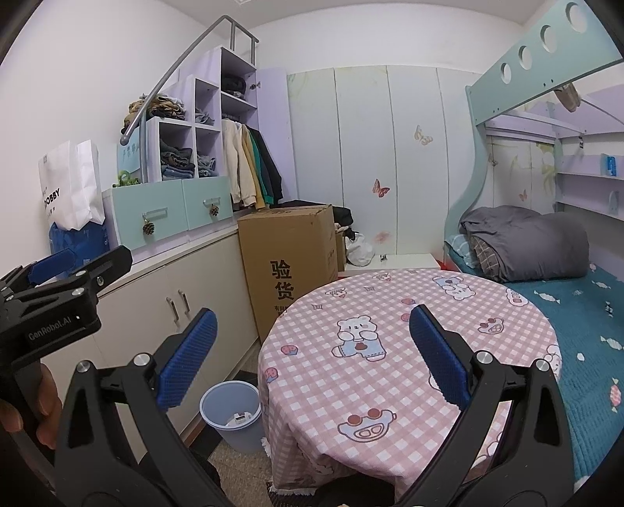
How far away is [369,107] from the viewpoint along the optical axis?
1527mm

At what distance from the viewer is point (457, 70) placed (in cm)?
125.3

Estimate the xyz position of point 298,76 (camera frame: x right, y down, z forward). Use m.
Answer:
(-0.121, -1.286, 1.575)

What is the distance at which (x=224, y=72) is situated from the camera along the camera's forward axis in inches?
54.55

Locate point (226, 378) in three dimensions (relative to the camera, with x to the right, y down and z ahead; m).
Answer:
(-0.453, 0.714, 1.032)

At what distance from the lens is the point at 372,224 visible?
5.708 feet

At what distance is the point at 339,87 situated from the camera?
1.536 meters

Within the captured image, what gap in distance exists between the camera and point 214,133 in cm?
122.7

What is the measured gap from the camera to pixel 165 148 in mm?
864

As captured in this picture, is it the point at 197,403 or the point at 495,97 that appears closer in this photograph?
the point at 197,403

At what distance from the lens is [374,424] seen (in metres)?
0.213

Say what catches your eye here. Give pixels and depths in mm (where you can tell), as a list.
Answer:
- bunk bed [577, 296]
- pink checked tablecloth [362, 343]: 371 mm

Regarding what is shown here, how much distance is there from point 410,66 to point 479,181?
0.999 metres

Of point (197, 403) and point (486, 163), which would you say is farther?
point (486, 163)

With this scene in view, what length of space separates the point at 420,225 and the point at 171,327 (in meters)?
1.655

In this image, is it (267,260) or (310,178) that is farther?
(310,178)

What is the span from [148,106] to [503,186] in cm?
227.7

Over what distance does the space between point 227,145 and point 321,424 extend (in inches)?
54.78
